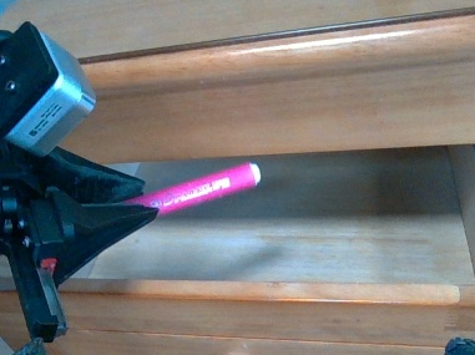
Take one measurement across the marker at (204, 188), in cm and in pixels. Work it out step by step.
Actual span ≈ 7.5 cm
Opposite edges: (151, 206), (260, 171)
Apparent span = sqrt((260 - 151)^2 + (206 - 171)^2) = 114 px
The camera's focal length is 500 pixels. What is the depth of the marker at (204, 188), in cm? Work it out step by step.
Distance from the camera = focal length * actual span / apparent span = 500 * 7.5 / 114 = 32.9 cm
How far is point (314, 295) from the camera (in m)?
0.269
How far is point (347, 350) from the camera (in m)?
0.295
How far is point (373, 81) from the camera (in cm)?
29.9
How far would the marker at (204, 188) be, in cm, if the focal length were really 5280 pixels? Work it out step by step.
Distance from the camera = focal length * actual span / apparent span = 5280 * 7.5 / 114 = 347.4 cm
